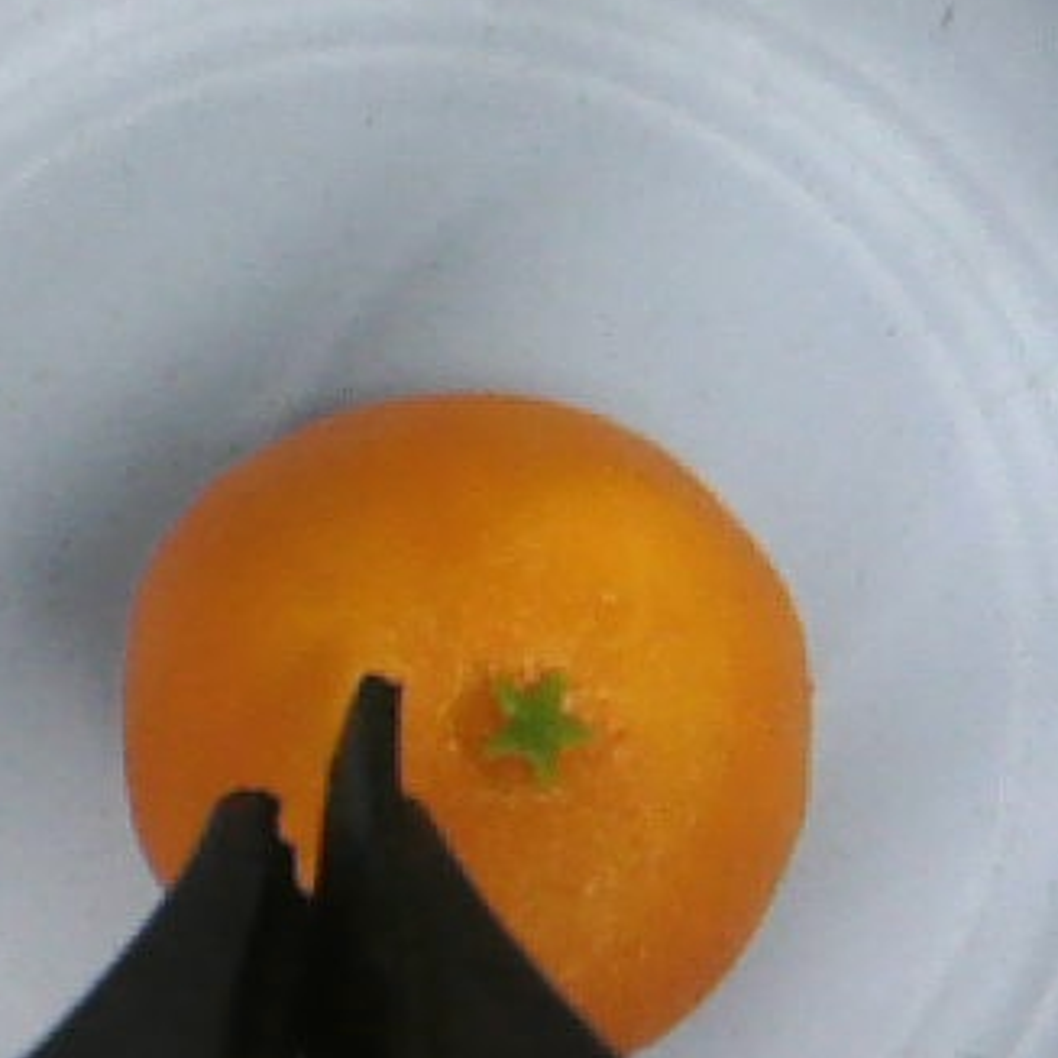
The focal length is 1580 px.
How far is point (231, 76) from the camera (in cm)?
21.4
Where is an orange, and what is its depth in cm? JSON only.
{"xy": [587, 635], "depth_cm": 15.0}
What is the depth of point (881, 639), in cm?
21.2
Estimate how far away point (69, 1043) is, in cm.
8.3
